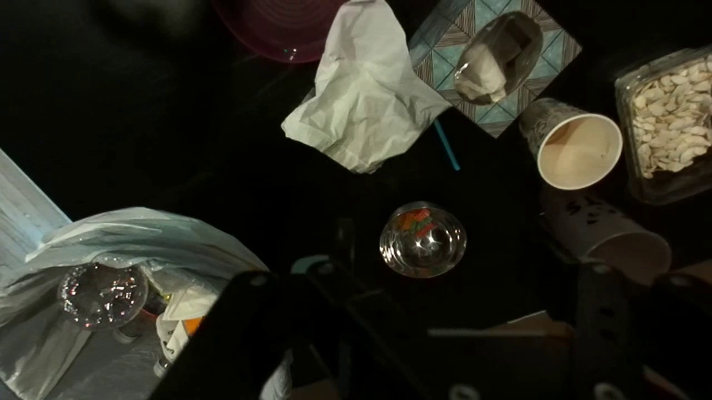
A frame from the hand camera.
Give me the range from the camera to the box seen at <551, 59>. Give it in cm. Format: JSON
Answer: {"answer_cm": 38.2}
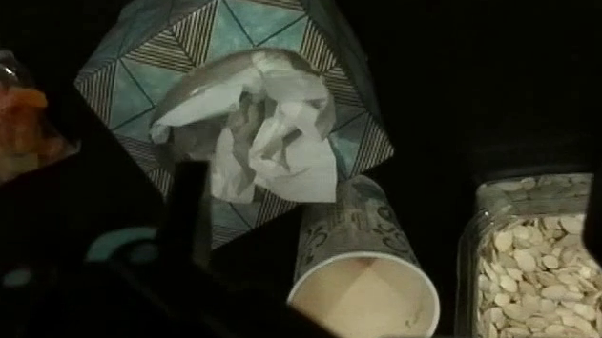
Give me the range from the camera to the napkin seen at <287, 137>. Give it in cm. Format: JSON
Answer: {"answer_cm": 31.3}
